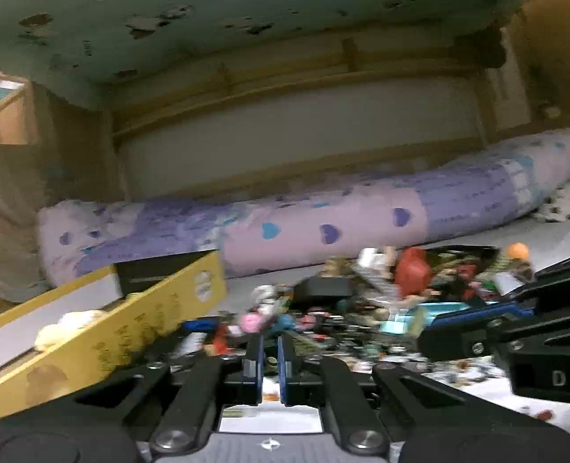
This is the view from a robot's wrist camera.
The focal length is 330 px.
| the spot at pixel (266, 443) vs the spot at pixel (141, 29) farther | The spot at pixel (141, 29) |
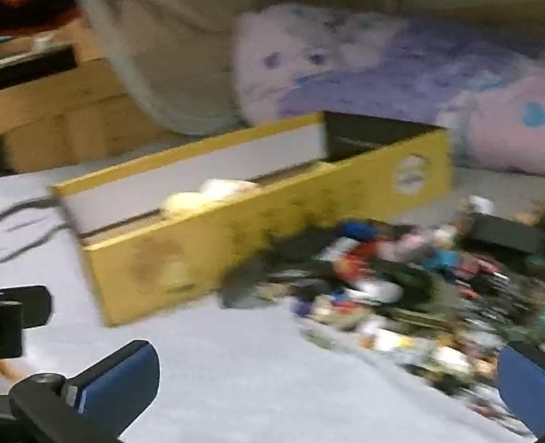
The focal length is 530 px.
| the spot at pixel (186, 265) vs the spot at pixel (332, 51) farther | The spot at pixel (332, 51) |
